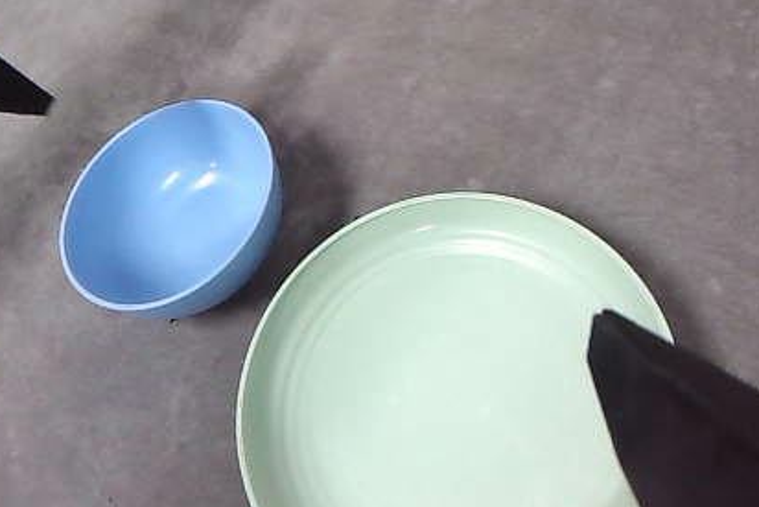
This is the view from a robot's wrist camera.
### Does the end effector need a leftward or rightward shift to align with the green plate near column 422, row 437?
right

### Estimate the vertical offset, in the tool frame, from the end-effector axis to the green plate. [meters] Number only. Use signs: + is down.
+0.194

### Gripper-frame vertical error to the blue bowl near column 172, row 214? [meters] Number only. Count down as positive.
+0.157

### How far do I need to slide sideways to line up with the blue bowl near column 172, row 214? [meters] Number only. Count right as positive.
-0.069

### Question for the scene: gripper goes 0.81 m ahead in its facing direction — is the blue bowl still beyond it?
no

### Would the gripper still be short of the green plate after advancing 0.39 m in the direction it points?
no

